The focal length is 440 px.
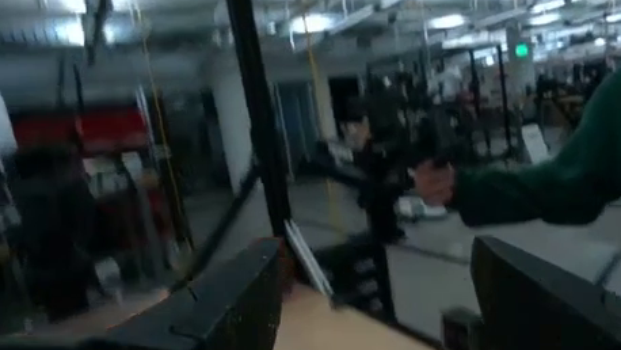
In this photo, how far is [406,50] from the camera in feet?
14.643

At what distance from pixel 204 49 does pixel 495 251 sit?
4759 mm

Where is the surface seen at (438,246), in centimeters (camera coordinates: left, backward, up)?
(-99.8, -333.6, -55.4)

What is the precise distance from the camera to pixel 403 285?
2.711 m

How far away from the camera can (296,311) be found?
27.48 inches

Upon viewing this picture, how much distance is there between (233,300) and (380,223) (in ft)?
3.005

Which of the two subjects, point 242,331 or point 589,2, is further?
point 589,2

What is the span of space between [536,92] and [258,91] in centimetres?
435.6

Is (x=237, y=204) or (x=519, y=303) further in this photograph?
(x=237, y=204)

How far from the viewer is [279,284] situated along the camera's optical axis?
100 millimetres

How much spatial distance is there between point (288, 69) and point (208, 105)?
2.940 ft

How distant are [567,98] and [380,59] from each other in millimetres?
1989

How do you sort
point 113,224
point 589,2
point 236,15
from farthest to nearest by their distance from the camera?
point 589,2
point 113,224
point 236,15

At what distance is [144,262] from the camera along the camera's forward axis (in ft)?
10.876

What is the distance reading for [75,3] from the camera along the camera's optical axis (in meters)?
3.872

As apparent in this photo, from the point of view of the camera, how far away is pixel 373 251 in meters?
0.931

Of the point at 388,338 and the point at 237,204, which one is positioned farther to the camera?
the point at 237,204

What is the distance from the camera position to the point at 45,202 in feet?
1.794

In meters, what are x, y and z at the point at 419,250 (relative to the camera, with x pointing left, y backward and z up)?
(-0.843, -3.320, -0.581)

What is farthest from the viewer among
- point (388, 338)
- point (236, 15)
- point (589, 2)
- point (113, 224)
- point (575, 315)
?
point (589, 2)

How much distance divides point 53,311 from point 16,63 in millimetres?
4018

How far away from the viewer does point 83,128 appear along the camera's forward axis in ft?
12.000

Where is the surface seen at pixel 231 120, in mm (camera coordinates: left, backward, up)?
(816, -4672, 570)
